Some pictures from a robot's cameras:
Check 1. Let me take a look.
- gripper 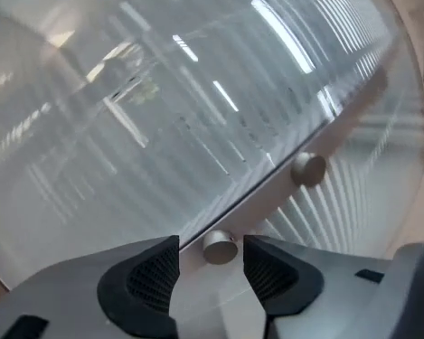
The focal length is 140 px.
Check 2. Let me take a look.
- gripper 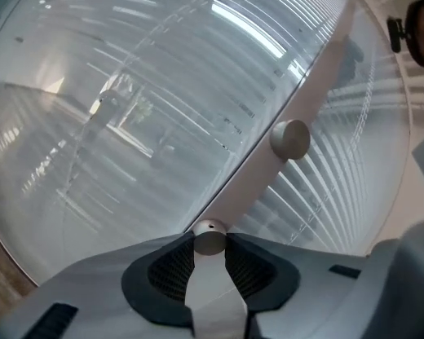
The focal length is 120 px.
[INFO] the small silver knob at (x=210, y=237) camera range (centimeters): 9.7
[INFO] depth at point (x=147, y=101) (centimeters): 11.6
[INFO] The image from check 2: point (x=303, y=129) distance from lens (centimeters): 10.8
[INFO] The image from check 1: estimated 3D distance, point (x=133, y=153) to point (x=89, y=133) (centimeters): 16.5
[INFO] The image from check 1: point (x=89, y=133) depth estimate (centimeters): 31.6
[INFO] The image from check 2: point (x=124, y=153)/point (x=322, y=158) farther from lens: point (x=322, y=158)
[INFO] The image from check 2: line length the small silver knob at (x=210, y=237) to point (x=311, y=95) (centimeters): 17.5
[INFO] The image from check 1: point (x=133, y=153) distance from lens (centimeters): 33.5
